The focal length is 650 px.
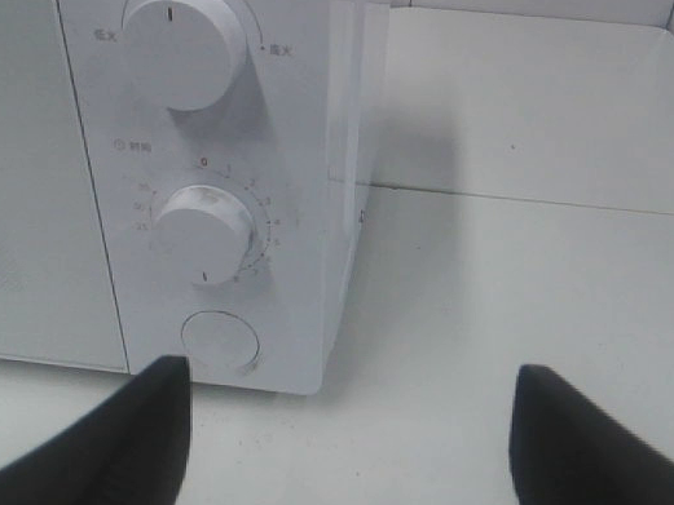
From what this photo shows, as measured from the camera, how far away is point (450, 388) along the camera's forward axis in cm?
33.2

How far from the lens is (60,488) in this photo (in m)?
0.073

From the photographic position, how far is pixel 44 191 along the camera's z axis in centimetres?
26.3

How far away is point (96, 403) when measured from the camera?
0.313 m

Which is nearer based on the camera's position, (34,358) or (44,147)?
(44,147)

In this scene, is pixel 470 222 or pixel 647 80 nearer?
pixel 470 222

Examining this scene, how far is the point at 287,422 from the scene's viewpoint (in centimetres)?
31.1

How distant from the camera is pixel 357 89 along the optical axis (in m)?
0.304

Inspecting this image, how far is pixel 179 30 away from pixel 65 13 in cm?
4.7

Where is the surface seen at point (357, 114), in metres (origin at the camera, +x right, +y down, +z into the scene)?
(0.010, -0.069, 0.319)

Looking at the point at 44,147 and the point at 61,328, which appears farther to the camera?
the point at 61,328

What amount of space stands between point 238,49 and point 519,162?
39.5cm

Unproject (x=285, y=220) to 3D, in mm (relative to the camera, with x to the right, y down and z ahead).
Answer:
(-20, -13, 255)

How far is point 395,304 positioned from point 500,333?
2.49 inches

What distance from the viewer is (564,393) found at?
104 mm

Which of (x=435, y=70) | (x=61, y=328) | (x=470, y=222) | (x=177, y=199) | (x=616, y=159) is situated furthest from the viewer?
(x=435, y=70)

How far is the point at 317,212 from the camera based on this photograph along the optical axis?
251 mm

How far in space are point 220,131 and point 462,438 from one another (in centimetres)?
18.0

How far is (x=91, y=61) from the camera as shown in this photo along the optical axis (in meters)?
0.230

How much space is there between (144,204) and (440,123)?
414 millimetres

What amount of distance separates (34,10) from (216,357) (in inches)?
6.17

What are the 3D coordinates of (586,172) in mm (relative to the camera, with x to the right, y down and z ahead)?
(213, -69, 547)

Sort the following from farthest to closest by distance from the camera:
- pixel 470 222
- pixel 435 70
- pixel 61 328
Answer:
pixel 435 70 > pixel 470 222 > pixel 61 328
